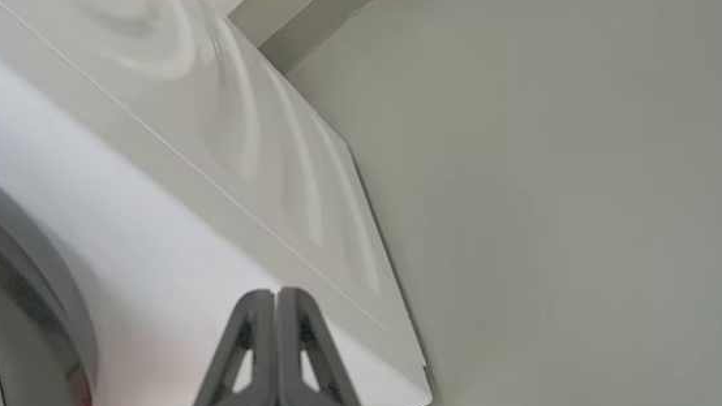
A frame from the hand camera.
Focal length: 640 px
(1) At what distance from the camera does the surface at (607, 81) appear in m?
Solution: 0.721 metres
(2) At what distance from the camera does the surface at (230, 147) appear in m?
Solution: 0.519 metres
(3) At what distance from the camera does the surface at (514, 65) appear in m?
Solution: 0.833 metres
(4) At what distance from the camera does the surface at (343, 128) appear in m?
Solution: 0.989 metres
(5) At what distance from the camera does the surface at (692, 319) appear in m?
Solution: 0.514 metres
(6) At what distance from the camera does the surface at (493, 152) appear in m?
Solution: 0.762 metres
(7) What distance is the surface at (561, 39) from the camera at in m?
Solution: 0.808 metres
